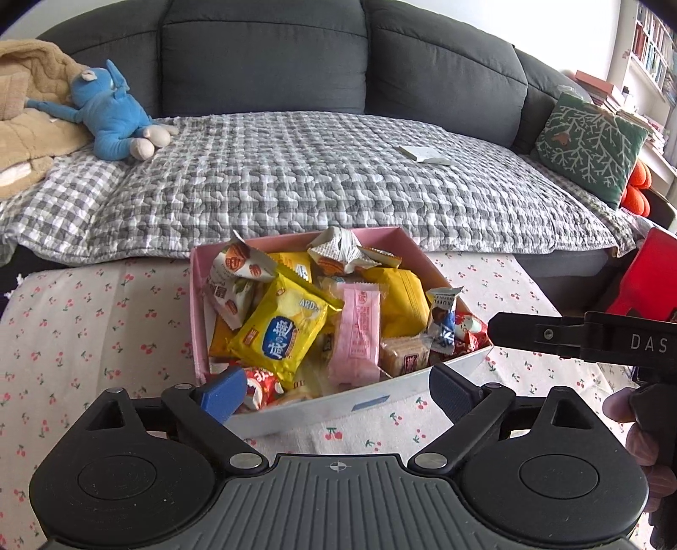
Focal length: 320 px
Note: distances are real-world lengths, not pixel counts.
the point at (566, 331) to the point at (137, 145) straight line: 643 mm.
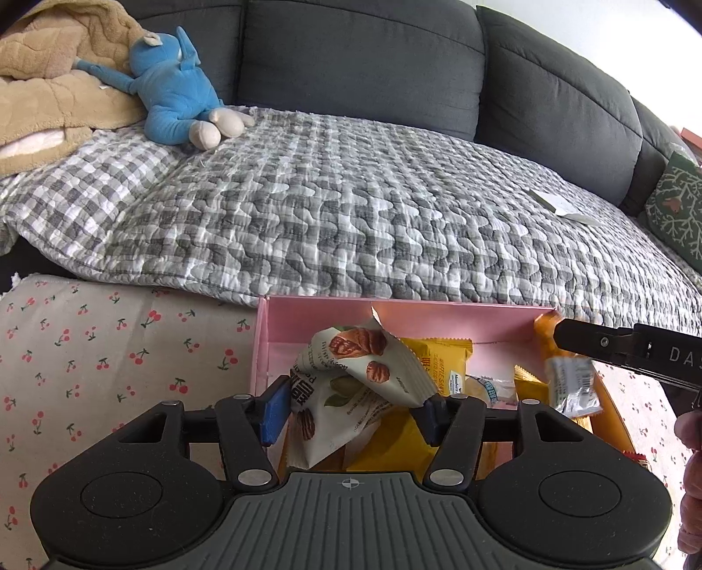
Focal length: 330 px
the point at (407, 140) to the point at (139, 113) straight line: 510 mm.
